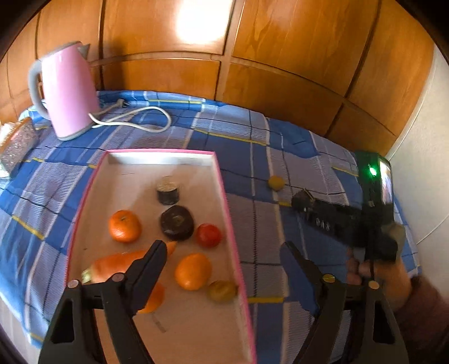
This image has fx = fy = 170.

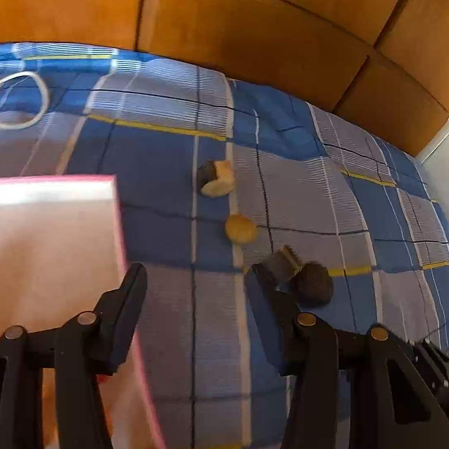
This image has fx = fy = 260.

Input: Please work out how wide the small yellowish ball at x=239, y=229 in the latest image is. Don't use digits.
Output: three centimetres
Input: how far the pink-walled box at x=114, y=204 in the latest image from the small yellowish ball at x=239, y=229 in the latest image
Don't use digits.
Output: eleven centimetres
